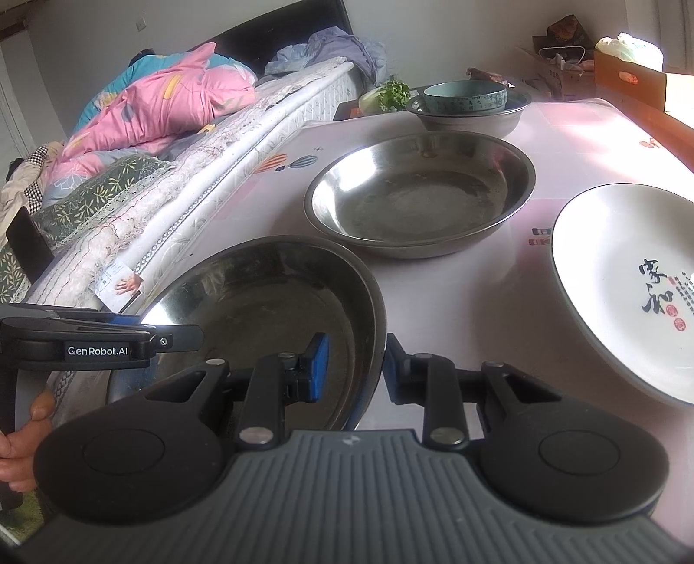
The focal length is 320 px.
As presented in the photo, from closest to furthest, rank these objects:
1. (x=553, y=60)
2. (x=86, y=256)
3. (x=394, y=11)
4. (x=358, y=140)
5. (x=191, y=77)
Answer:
(x=86, y=256) → (x=358, y=140) → (x=191, y=77) → (x=553, y=60) → (x=394, y=11)

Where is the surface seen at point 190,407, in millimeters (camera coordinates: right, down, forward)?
(-36, 32, 62)

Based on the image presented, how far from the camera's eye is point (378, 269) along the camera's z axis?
0.830 feet

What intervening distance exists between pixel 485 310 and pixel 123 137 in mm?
1013

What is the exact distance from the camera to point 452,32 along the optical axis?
151.8 cm

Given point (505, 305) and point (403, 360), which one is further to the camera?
point (505, 305)

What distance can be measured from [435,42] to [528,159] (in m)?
1.89

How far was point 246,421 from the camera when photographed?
60 millimetres

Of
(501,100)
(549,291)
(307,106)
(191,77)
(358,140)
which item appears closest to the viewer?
(549,291)

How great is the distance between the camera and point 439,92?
1.362 feet

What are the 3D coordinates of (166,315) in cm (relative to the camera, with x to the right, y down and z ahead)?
(-12.4, 3.3, 19.1)

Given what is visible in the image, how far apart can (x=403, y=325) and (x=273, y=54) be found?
83.11 inches

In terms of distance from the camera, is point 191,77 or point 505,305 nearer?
point 505,305

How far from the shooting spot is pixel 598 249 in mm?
187

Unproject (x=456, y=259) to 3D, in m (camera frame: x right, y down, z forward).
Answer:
(0.079, -0.006, 0.237)

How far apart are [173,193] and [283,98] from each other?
21.93 inches

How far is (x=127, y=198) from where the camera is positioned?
1.334 ft

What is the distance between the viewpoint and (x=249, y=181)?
469 millimetres

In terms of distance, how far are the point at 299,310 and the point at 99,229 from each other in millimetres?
335

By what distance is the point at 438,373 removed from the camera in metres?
0.08

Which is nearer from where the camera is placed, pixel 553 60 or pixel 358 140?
pixel 358 140

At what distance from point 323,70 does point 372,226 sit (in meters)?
1.13

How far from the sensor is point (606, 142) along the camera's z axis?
0.31 meters
